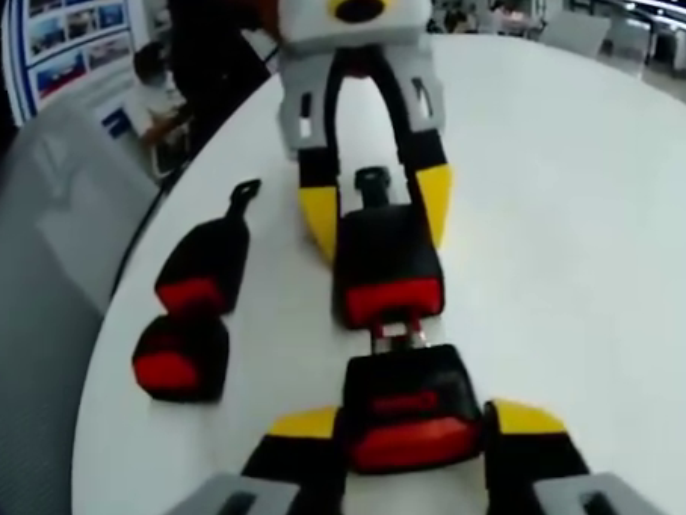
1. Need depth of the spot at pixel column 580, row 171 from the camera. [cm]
22.6
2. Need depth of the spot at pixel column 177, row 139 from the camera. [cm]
145.3
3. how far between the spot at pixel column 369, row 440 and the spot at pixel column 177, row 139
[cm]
176.8
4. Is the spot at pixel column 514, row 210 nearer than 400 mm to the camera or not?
yes
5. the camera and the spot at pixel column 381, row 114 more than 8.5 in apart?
yes
